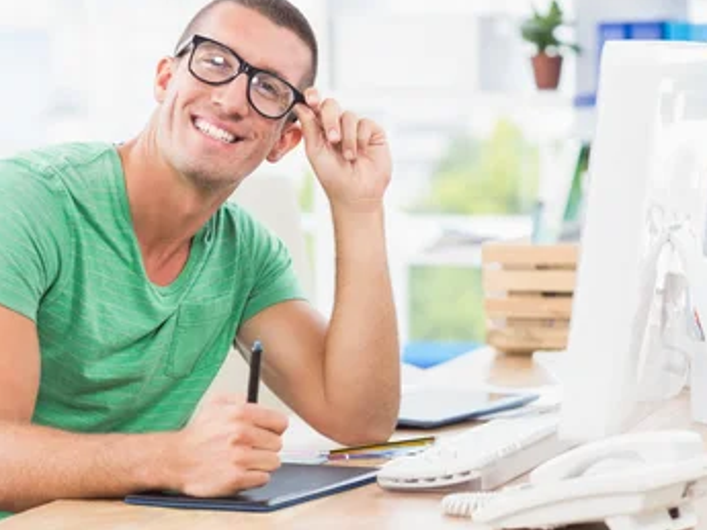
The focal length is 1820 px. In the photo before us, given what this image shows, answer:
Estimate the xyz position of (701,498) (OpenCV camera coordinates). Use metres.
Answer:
(0.31, 0.21, 1.61)

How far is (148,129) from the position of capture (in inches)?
80.2

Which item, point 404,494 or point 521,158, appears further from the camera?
point 521,158

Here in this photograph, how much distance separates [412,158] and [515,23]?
2.65 ft

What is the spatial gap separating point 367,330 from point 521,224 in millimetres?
2562

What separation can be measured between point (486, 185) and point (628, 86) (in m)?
6.06

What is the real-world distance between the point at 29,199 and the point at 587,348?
627 mm

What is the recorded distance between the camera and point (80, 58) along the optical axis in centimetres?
460

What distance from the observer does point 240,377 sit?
2628 mm

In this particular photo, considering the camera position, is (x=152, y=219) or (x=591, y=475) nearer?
(x=591, y=475)

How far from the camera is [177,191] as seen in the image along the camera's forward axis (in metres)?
2.01

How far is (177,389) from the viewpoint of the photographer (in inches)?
82.7

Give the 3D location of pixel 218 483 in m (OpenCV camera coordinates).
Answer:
(-0.12, 0.20, 1.63)

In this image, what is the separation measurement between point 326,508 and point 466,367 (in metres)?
1.10

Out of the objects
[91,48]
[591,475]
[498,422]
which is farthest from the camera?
[91,48]

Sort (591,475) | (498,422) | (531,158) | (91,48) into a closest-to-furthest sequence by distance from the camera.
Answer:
1. (591,475)
2. (498,422)
3. (91,48)
4. (531,158)

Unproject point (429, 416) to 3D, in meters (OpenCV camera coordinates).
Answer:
(0.09, 0.18, 2.19)

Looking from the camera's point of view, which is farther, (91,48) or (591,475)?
(91,48)

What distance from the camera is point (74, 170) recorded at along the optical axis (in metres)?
1.98

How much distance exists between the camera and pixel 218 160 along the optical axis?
199 cm

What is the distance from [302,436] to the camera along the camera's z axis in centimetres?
215

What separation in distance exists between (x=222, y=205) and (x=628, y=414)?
61 cm

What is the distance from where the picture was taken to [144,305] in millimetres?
1971
